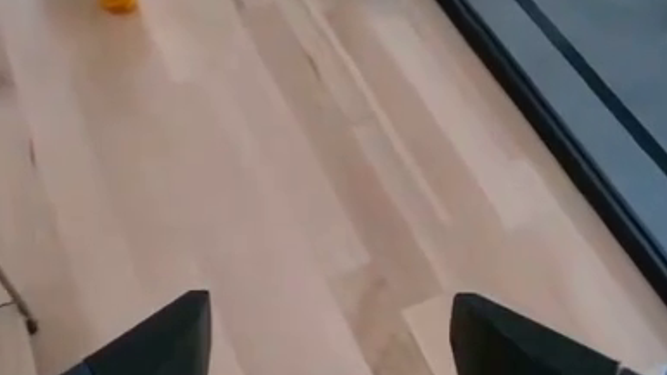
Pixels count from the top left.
what is distance of the spot at (258, 7) to the camera
I need it in millimeters. A rough figure will do. Digits only.

622

Please tell me the depth of the spot at (170, 286) as seen from the camera. I need it in millimeters. A rough figure will do. Digits only.

429

What is the depth value of the spot at (304, 30)? I need it in millimeters. A rough figure will do. Digits only.

620

Which sits in front relative to the camera, the spot at (609, 244) or the spot at (266, 273)?

spot at (266, 273)

From the camera, how far is the spot at (584, 336)? I need it in millimeters. A rough figure will do. Digits only.

495

what depth is the spot at (251, 256) at
I need it in millimeters. A rough figure will do. Digits only.

460

